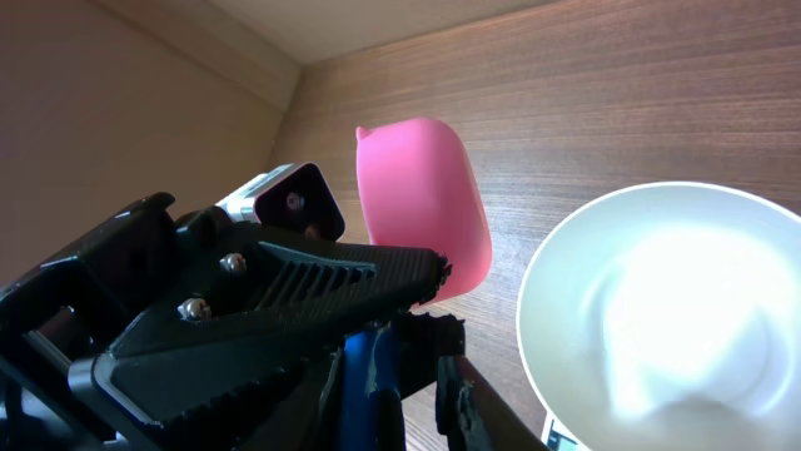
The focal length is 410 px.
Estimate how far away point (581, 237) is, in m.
0.28
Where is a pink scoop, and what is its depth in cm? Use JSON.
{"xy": [418, 192], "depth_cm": 13.2}
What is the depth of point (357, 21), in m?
0.65
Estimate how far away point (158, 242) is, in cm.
13.0
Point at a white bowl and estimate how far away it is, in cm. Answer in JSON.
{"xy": [660, 312], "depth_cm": 28.3}
